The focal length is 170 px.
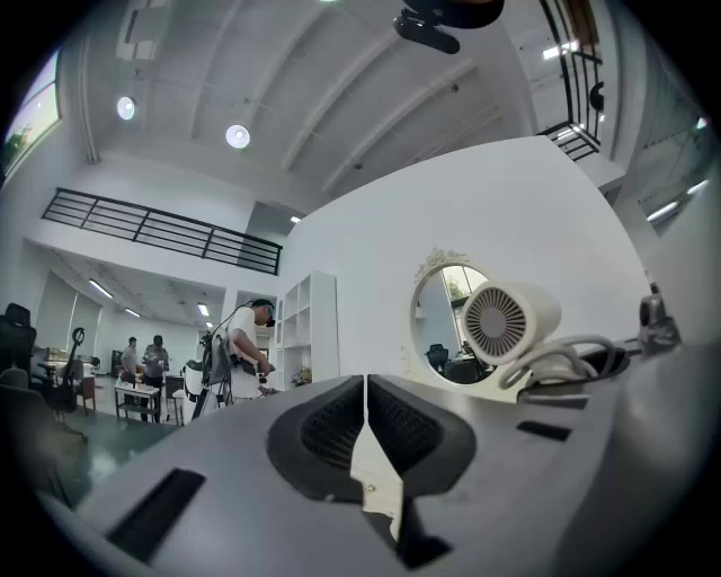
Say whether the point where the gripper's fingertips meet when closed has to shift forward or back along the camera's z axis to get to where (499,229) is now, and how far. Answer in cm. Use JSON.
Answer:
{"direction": "forward", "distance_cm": 51.0}

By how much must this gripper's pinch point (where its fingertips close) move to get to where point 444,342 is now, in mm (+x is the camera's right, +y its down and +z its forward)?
(401, 214, 667)

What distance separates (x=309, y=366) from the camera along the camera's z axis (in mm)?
1602

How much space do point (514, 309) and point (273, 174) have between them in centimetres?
557.3

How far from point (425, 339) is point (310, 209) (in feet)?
15.83

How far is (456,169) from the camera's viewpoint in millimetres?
849

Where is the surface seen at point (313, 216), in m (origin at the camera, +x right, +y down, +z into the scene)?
(-0.764, -1.130, 2.494)

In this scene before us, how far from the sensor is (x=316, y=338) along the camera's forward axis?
127.9 cm

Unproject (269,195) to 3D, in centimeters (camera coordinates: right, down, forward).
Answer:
(-241.5, -243.7, 378.2)

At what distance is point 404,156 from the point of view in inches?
147.16

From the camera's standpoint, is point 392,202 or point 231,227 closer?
point 392,202

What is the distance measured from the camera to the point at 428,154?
3.60 metres

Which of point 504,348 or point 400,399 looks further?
point 504,348

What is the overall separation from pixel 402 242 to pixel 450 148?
4298mm

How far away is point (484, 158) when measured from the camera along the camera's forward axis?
71.8cm

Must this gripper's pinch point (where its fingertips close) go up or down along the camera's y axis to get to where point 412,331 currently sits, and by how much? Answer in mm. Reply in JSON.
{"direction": "down", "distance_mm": 177}

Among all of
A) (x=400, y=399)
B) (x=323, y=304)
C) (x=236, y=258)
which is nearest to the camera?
(x=400, y=399)

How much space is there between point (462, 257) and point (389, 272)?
47.9cm

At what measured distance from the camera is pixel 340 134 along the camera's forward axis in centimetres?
333.5

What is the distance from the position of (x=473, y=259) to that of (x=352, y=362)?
3.437ft

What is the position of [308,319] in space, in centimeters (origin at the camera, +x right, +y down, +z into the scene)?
(-47.4, 27.1, 142.9)

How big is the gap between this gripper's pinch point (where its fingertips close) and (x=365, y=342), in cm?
108.5

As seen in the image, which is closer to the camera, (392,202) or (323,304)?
(392,202)

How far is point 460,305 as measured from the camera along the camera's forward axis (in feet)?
2.49

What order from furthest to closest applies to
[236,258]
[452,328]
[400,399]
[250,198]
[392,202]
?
[250,198], [236,258], [392,202], [452,328], [400,399]

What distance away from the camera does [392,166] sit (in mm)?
3984

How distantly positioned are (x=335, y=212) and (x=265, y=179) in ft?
11.47
